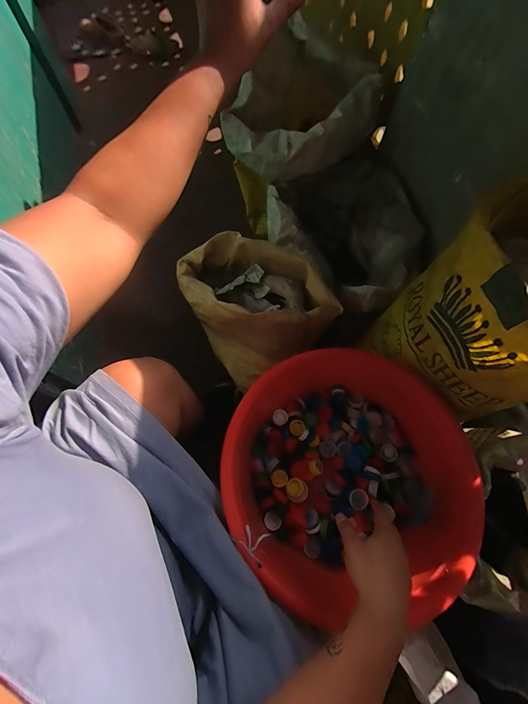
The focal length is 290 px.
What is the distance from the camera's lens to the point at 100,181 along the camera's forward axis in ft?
0.889

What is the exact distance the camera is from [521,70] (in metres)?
0.494

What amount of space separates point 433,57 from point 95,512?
0.966 metres

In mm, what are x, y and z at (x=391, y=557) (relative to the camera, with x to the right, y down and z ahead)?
(146, 236, 337)

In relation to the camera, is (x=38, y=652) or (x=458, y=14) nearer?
(x=38, y=652)

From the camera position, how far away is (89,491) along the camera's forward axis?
0.246 meters

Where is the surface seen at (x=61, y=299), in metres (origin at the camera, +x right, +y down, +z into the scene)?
(-0.154, -0.040, 0.224)

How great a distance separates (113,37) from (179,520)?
2.202 m

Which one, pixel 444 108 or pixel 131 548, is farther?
pixel 444 108

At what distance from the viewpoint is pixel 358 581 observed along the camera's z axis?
0.321 meters

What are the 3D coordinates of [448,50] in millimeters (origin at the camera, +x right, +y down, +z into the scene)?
(364, -595, 581)

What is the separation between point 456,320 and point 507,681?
1.856 feet

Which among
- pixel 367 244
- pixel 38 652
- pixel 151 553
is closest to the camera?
pixel 38 652

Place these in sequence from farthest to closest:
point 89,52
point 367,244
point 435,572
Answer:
point 89,52, point 367,244, point 435,572

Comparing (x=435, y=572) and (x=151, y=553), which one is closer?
(x=151, y=553)

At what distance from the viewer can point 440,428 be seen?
0.528 metres

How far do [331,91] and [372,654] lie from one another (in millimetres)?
1141

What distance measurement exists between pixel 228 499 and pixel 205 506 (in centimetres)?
3.4

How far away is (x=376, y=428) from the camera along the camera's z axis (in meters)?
0.575

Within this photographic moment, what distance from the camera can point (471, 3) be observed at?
1.707 ft

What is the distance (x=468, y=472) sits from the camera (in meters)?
0.468

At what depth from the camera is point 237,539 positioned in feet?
1.328

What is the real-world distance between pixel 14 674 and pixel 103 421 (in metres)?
0.264
